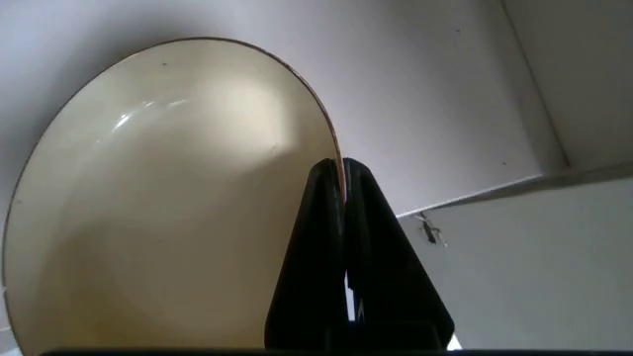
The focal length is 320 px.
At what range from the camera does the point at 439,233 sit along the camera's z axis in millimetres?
344

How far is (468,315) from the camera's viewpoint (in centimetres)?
36.5

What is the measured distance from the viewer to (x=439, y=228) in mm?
341

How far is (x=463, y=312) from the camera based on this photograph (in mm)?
372
